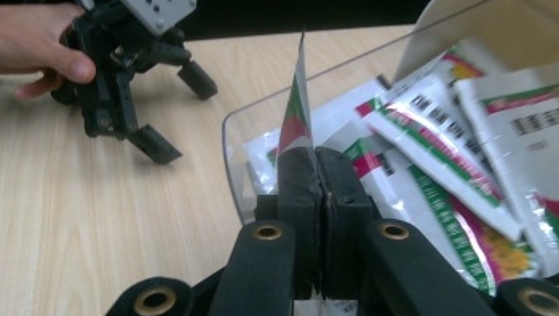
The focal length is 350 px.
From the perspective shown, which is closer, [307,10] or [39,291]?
[39,291]

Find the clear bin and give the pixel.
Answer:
(451, 32)

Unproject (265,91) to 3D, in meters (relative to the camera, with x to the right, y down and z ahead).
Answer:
(-0.015, -0.074, 0.388)

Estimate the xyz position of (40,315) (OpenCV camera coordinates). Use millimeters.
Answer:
(-146, 96, 211)

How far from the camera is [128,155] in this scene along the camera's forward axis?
0.30 metres

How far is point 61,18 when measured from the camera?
0.873ft

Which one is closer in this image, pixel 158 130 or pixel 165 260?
pixel 165 260

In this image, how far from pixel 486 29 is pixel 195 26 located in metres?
0.38

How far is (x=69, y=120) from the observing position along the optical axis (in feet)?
1.04

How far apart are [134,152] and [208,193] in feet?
0.26

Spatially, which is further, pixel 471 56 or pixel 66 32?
pixel 66 32

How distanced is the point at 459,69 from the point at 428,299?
13.6cm

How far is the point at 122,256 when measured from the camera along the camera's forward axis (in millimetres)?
243

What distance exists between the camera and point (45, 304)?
0.22 meters

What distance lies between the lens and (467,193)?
12.8cm

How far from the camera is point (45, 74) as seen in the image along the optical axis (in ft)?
0.97

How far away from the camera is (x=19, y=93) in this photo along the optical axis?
0.965 feet

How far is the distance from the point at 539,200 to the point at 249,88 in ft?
0.99
